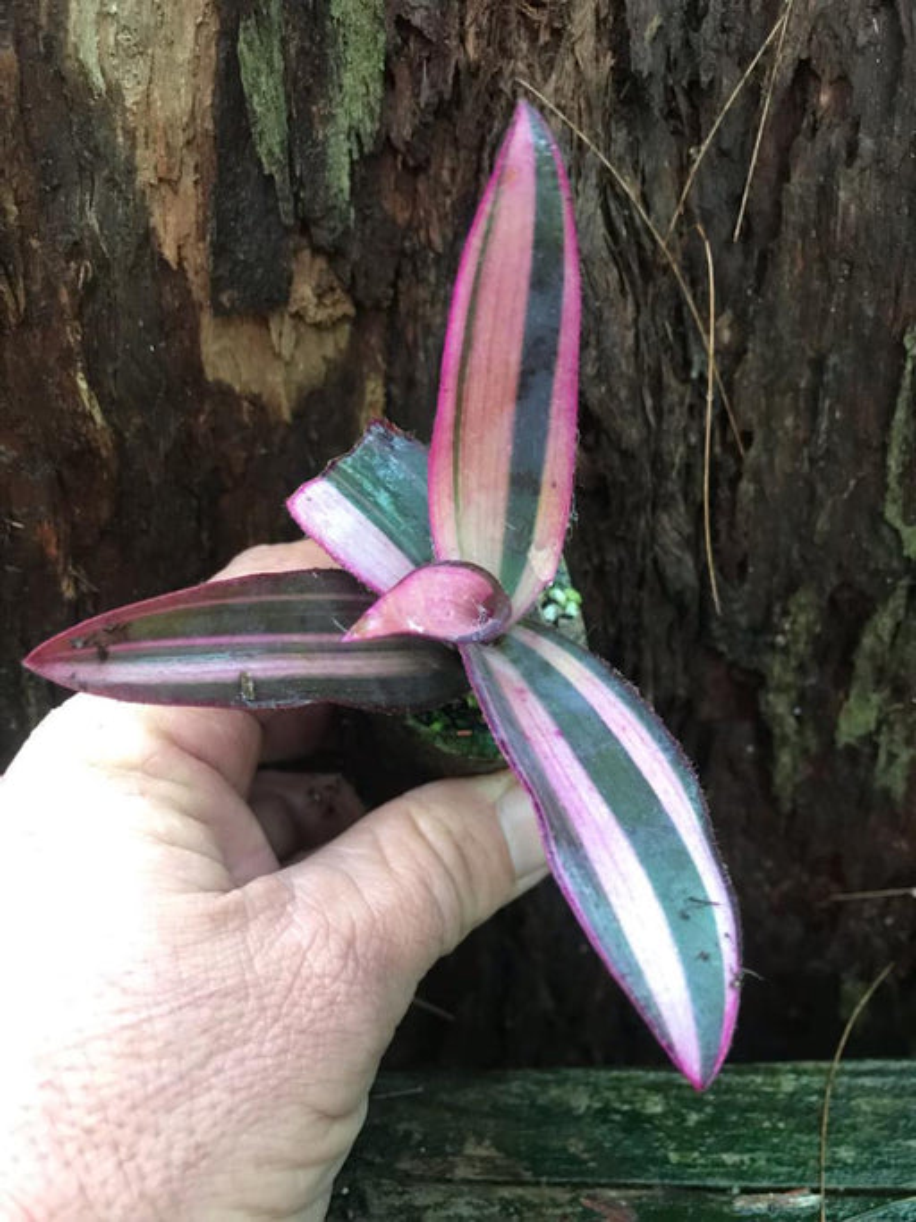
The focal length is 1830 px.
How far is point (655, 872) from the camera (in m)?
0.288
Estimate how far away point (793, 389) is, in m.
0.366
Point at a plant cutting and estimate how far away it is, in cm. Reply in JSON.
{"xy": [478, 619], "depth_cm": 30.5}
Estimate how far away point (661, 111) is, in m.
0.348
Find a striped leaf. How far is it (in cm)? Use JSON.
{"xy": [512, 374], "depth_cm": 31.0}
